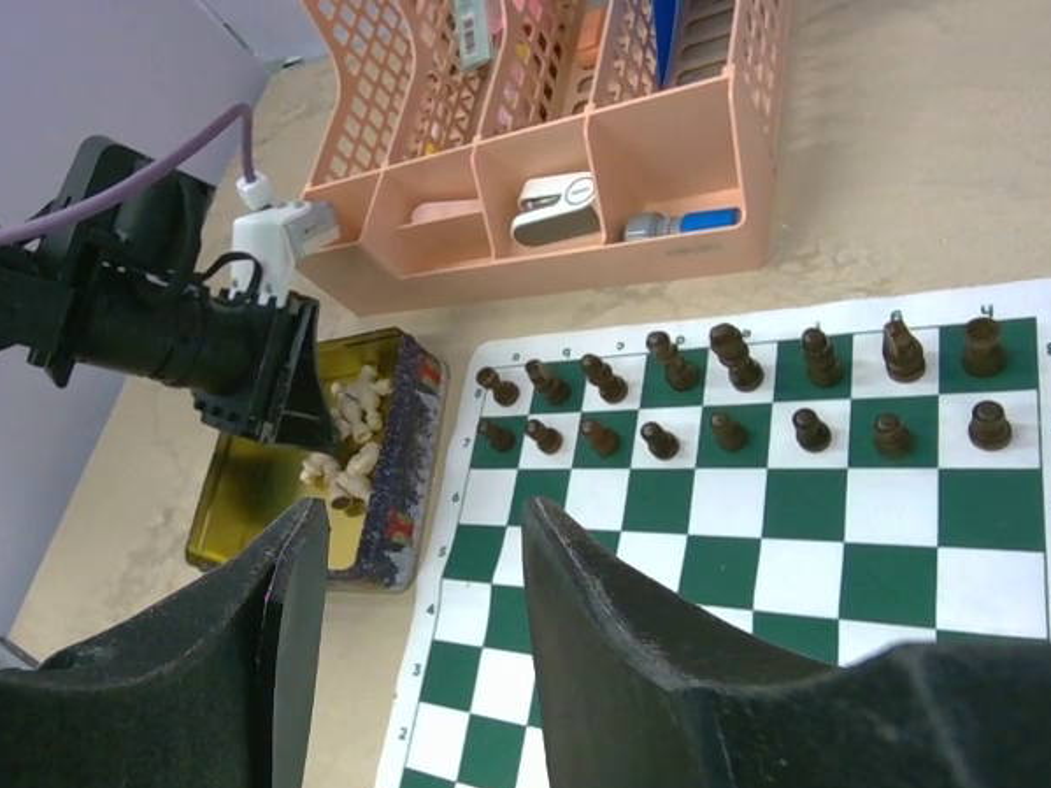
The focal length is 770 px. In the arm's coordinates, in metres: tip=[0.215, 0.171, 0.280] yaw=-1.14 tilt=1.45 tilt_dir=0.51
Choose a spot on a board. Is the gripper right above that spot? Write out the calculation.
Board: at (853, 551)
Going straight down, the gripper lands at: (778, 715)
Offset right in the image ≈ 0.049 m
Offset up in the image ≈ 0.067 m
Image right, in the arm's axes = (cos(yaw), sin(yaw)) = (cos(-1.14), sin(-1.14)) = (0.418, -0.909)
Image up, in the arm's axes = (-sin(yaw), cos(yaw)) = (0.909, 0.418)
Move = offset right × image right + offset up × image up = 0.049 × (0.418, -0.909) + 0.067 × (0.909, 0.418) = (0.081, -0.017) m
New position = tip + move = (0.215, 0.171) + (0.081, -0.017) = (0.296, 0.154) m
Distance to move = √(0.081² + (-0.017)²) = 0.083 m
Lined up (within 0.02 m)? 0.083 ≥ 0.02, so no
